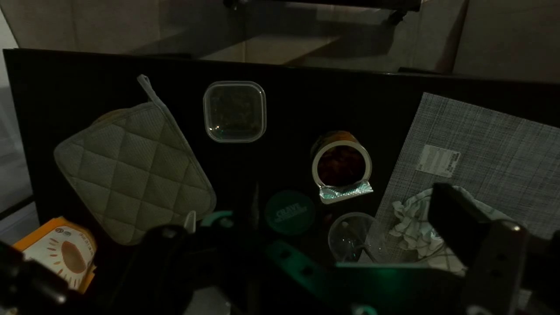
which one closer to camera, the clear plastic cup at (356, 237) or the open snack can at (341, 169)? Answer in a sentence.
Of the clear plastic cup at (356, 237) and the open snack can at (341, 169), nearest the camera position is the open snack can.
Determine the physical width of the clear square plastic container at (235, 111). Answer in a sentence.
Edge to edge, the clear square plastic container at (235, 111) spans 9.0 cm.
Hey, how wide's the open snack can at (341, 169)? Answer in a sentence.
Edge to edge, the open snack can at (341, 169) spans 8.5 cm.
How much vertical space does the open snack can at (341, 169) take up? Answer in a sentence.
In this pose, the height of the open snack can at (341, 169) is 7.7 cm.
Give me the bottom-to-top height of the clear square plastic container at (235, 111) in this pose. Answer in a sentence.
The clear square plastic container at (235, 111) stands 2.7 cm high.
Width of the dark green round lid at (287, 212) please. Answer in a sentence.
The dark green round lid at (287, 212) has a width of 8.6 cm.
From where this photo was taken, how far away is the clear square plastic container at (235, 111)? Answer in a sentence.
The estimated depth of the clear square plastic container at (235, 111) from the camera is 49.1 cm.
